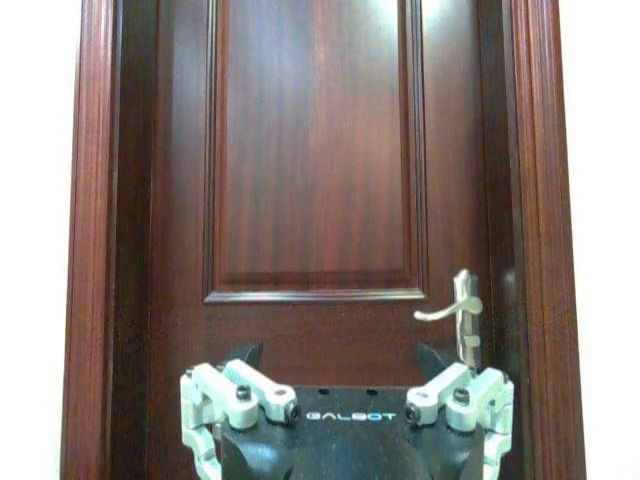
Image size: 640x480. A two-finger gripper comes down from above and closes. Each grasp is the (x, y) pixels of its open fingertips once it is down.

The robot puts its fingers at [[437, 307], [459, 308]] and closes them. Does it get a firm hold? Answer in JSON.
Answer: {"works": false, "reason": "finger_hits_object"}

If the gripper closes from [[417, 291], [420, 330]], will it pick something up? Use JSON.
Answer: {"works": false, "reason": "slips"}

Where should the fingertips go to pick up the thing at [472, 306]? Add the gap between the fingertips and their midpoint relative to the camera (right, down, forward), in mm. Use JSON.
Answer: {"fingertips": [[443, 297], [448, 319]], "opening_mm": 31, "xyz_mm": [222, 88, 596]}

